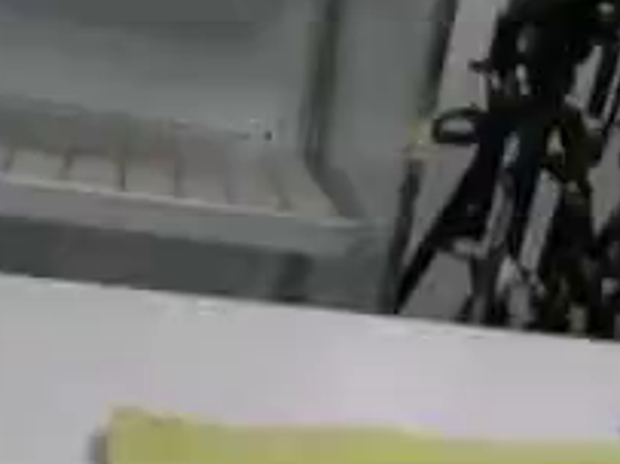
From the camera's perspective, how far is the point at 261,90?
1402 mm

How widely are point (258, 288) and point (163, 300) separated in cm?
83.8

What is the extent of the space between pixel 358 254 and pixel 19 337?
0.586 metres

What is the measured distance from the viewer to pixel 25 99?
4.443ft

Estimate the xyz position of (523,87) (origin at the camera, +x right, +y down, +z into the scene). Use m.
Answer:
(0.272, -0.181, 1.282)

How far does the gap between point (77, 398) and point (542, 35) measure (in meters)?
0.931

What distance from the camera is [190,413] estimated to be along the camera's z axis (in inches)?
17.93

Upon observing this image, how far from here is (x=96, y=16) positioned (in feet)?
4.425

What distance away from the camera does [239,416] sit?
1.510 feet

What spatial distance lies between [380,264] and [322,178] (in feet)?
0.855

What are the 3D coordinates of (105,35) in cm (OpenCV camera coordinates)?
(-25.7, -24.7, 135.5)

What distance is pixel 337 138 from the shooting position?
120.3 cm

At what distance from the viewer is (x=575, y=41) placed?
1191 mm

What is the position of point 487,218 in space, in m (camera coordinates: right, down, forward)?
(0.242, -0.017, 1.365)

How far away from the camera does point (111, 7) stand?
1348mm

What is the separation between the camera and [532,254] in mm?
1203
